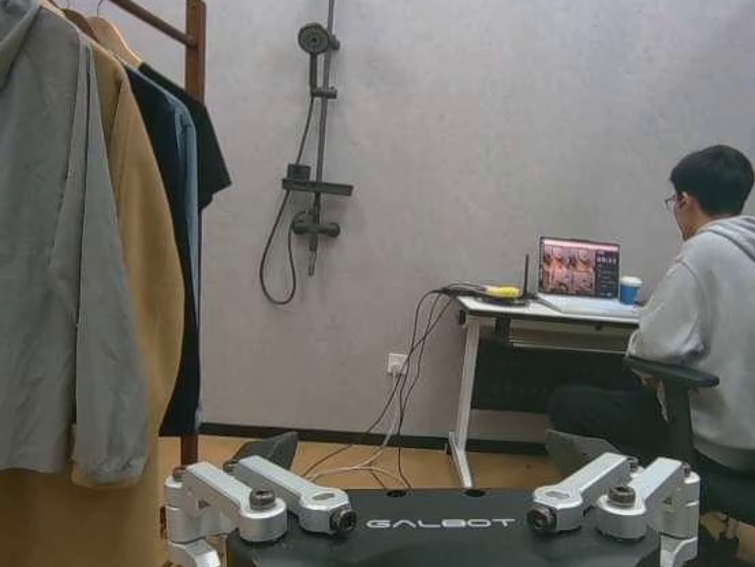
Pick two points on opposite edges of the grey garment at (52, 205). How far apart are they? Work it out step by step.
Actual span ~ 60.9 cm
Endpoints: (52, 14), (52, 470)
Span in pixels = 470 - 14 = 456 px
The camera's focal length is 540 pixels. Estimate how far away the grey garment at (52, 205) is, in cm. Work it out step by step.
Distance from the camera = focal length * actual span / span in pixels = 540 * 60.9 / 456 = 72.1 cm
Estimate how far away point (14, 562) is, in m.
0.827
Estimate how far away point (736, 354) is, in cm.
130.8
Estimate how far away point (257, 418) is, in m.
2.394
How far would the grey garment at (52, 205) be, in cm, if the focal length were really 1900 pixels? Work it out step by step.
Distance from the camera = focal length * actual span / span in pixels = 1900 * 60.9 / 456 = 253.8 cm
